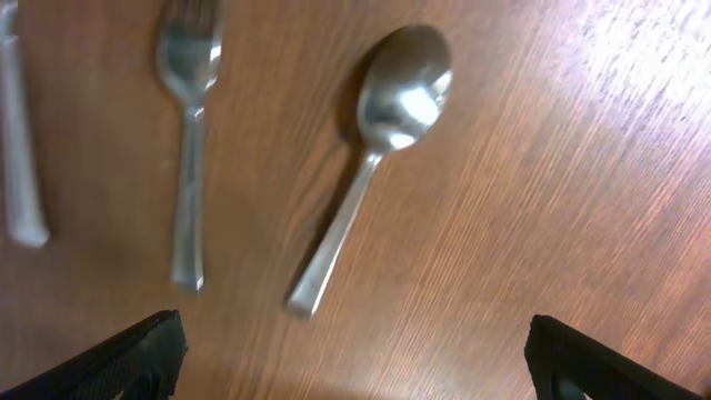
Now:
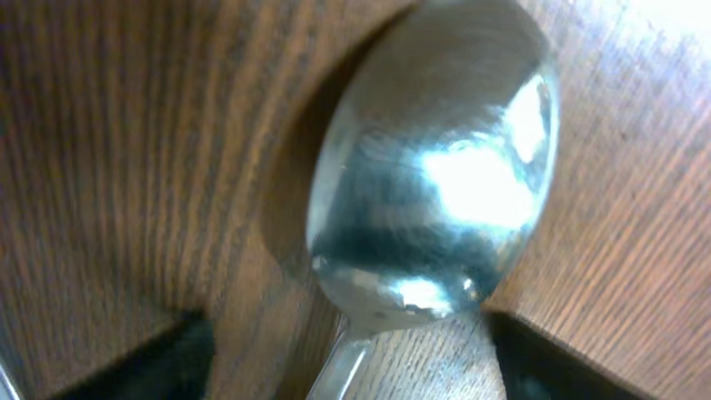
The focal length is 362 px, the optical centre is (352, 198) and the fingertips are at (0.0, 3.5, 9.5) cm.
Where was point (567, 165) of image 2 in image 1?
[460, 93]
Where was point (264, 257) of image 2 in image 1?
[333, 128]
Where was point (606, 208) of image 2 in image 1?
[477, 114]
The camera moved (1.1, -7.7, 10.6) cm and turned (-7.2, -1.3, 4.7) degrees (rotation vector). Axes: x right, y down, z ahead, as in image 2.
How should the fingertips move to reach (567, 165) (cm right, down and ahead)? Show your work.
Same point in image 1: (460, 93)
Lens distortion: small
With the camera's turn undone = (460, 93) rotated by (7.2, 1.3, -4.7) degrees = (463, 31)
Parallax in y = 31 - 165 = -134 px
Pixels from centre = 31 - 198 = -167 px
Depth = (focal length * move down - pixels from centre * move ahead) / parallax = (362 * (-7.7) - (-167) * 10.6) / (-134) = (-2787.4 - (-1770.2)) / (-134) = -1017.2 / (-134) = 7.6 cm
Right of the camera = (x - centre x) * depth / focal length = (567 - 352) * 7.6 / 362 = 4.5 cm
Down from the camera = (y - centre y) * depth / focal length = (165 - 198) * 7.6 / 362 = -0.7 cm
Offset = (right, down, depth) - fingertips = (4.5, -0.7, 7.6) - (0.0, 3.5, 9.5) = (4.5, -4.2, -1.9) cm
Is that point where the fingertips would close? no
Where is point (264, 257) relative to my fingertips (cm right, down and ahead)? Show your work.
Same point in image 1: (333, 128)
Lens distortion: small
With the camera's turn undone = (333, 128) rotated by (7.2, 1.3, -4.7) degrees = (333, 81)
Parallax in y = 81 - 257 = -176 px
Pixels from centre = 81 - 198 = -117 px
Depth = (focal length * move down - pixels from centre * move ahead) / parallax = (362 * (-7.7) - (-117) * 10.6) / (-176) = (-2787.4 - (-1240.2)) / (-176) = -1547.2 / (-176) = 8.8 cm
Right of the camera = (x - centre x) * depth / focal length = (264 - 352) * 8.8 / 362 = -2.1 cm
Down from the camera = (y - centre y) * depth / focal length = (257 - 198) * 8.8 / 362 = 1.4 cm
Offset = (right, down, depth) - fingertips = (-2.1, 1.4, 8.8) - (0.0, 3.5, 9.5) = (-2.1, -2.1, -0.7) cm
Is that point where the fingertips would close? no
